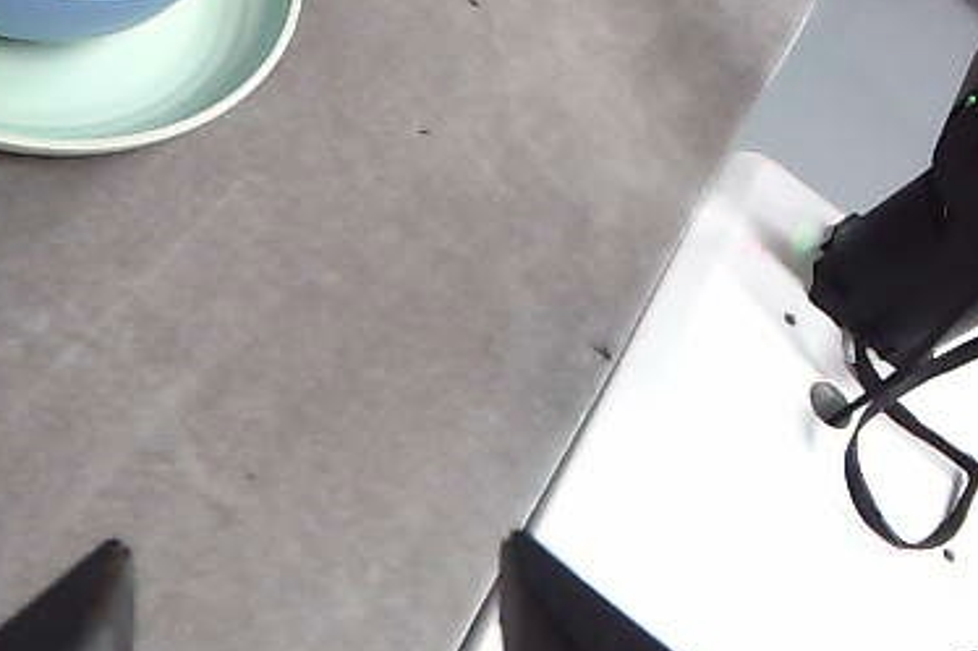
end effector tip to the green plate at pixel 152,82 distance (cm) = 30.1
